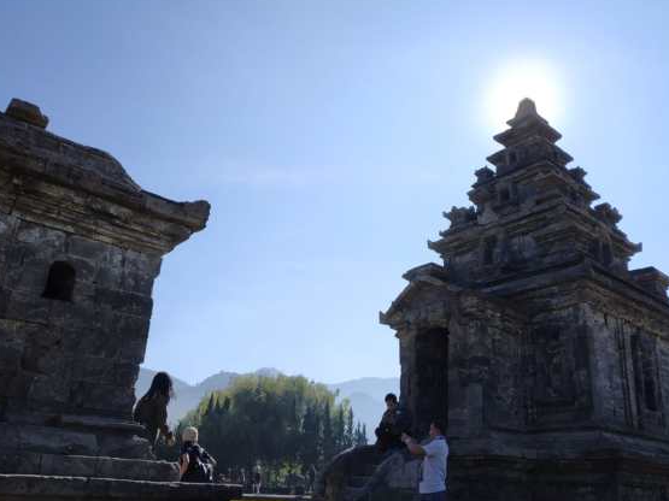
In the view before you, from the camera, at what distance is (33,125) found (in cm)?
655

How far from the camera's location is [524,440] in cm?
1433

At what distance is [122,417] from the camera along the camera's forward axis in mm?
5847

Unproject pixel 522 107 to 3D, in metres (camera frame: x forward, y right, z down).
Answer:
(21.59, 6.78, -5.13)

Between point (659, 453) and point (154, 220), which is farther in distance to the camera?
point (659, 453)

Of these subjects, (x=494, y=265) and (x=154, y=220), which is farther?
(x=494, y=265)

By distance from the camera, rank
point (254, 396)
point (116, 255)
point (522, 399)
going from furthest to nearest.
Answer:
point (254, 396) > point (522, 399) > point (116, 255)

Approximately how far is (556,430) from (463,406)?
238 centimetres

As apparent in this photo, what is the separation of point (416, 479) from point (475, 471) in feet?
6.45

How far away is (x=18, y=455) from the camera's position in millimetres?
4972

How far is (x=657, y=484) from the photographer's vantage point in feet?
43.3

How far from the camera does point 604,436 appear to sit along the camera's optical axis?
13036 mm

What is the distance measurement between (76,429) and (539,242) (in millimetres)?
14850

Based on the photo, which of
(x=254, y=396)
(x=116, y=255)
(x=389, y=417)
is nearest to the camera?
(x=116, y=255)

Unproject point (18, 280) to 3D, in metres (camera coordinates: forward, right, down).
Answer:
(5.70, -2.95, 0.28)

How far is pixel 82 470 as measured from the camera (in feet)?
17.0

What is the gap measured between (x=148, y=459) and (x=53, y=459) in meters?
0.92

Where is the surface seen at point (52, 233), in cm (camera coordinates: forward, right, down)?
(600, -278, -17)

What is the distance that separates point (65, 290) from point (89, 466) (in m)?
1.75

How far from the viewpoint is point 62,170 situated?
592 centimetres

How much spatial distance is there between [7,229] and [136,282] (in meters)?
1.28

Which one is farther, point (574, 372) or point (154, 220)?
point (574, 372)

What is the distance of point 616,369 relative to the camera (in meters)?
15.0
